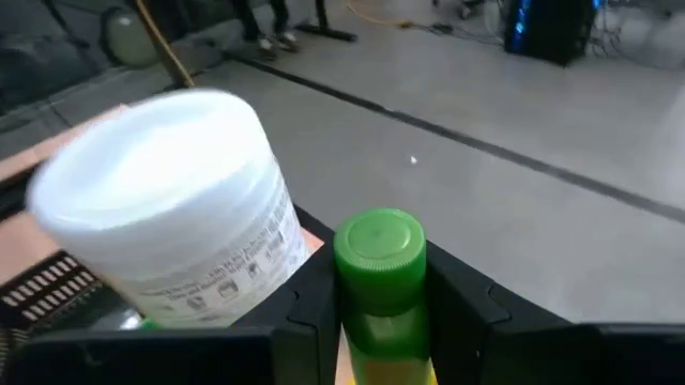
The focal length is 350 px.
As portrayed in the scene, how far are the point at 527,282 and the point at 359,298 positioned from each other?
1331 mm

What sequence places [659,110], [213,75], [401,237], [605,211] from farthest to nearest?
1. [213,75]
2. [659,110]
3. [605,211]
4. [401,237]

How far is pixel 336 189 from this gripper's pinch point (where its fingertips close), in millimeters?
1565

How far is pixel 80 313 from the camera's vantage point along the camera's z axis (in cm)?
35.2

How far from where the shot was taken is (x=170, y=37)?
3099mm

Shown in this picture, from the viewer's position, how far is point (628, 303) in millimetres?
1124

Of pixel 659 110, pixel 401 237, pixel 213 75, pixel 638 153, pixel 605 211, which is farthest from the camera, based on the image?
pixel 213 75

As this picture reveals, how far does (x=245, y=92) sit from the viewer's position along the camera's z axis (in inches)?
98.41

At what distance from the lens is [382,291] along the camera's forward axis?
3.13 inches

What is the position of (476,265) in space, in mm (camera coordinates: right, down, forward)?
(476, 275, 1293)

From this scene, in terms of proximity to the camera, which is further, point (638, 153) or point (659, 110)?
point (659, 110)

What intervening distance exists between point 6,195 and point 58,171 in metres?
0.51

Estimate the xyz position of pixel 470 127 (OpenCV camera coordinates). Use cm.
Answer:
(65.8, -34.9, 188.5)

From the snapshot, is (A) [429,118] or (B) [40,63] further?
(B) [40,63]

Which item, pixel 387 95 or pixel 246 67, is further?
pixel 246 67

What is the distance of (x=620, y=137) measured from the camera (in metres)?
1.69

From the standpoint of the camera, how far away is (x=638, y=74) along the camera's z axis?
2.06 meters

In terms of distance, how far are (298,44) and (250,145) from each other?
3.08 meters

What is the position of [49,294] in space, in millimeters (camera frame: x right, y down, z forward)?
(-304, 104, 349)

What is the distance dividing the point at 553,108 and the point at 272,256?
2159 millimetres

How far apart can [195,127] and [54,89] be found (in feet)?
12.40

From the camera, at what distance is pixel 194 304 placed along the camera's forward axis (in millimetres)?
166

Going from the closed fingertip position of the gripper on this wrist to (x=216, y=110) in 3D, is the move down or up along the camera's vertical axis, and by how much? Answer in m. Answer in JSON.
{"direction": "up", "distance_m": 0.061}

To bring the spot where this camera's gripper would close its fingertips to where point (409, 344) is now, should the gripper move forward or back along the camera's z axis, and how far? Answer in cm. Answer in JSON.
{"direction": "back", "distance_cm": 2.4}

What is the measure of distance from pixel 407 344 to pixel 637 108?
2370 millimetres

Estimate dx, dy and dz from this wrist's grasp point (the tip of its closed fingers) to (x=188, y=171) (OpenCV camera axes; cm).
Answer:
(-7.8, -2.7, 3.7)

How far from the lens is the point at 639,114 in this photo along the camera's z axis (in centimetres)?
179.8
